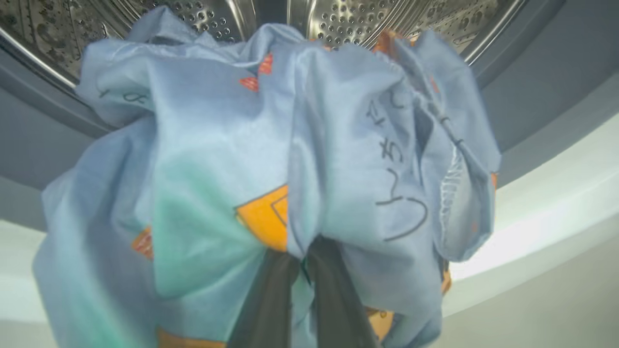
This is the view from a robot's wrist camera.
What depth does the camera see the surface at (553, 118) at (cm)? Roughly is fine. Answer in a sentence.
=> Seen from the camera, the surface at (553, 118) lies at a depth of 10 cm.
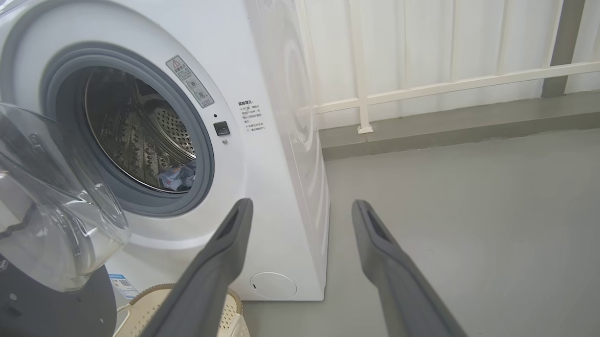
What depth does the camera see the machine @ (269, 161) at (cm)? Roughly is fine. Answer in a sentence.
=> Seen from the camera, the machine @ (269, 161) lies at a depth of 40 cm.
